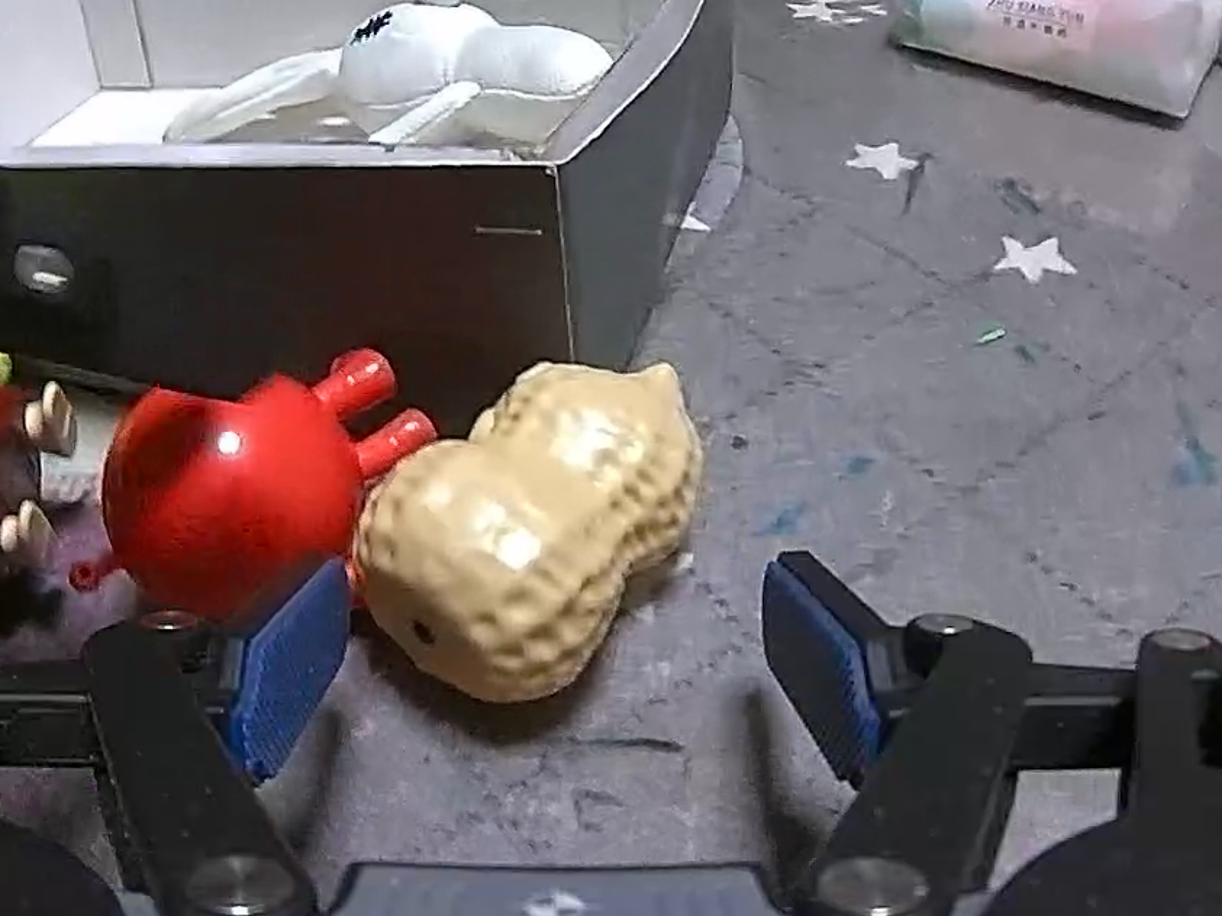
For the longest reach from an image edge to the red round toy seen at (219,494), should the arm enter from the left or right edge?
right
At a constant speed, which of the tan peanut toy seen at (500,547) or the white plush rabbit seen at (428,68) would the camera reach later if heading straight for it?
the white plush rabbit
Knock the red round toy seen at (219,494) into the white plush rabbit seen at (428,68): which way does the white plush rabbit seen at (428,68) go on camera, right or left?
right
